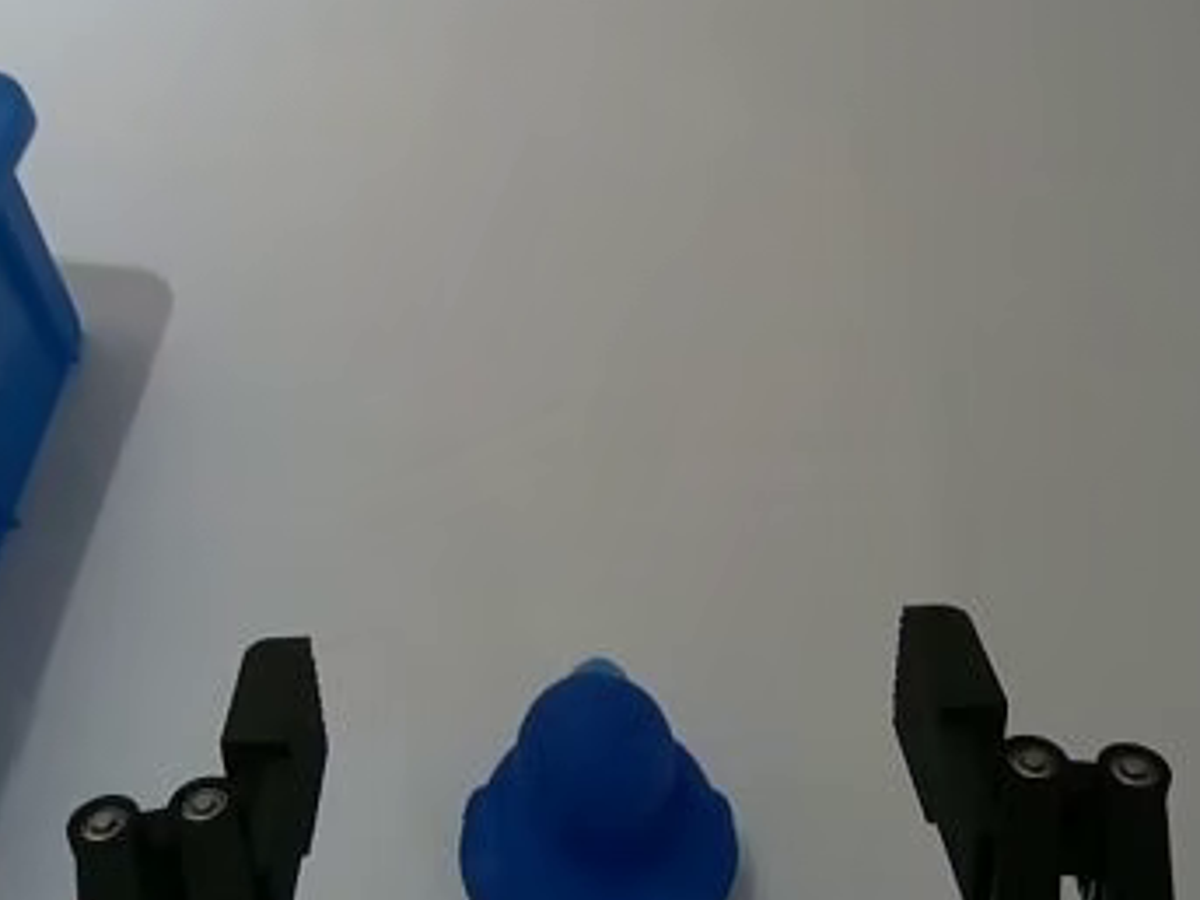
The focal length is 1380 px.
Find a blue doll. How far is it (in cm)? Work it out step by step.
Pixel: (596, 807)
Endpoints: (462, 816), (723, 794)
Span in the image = √((723 − 462)² + (816 − 794)²) = 262 px
Real span ≈ 4.5 cm
Depth = focal length × real span / span in the image = 1380 × 4.5 / 262 = 23.7 cm
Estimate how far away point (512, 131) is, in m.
0.385
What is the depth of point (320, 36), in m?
0.417
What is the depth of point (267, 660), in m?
0.168
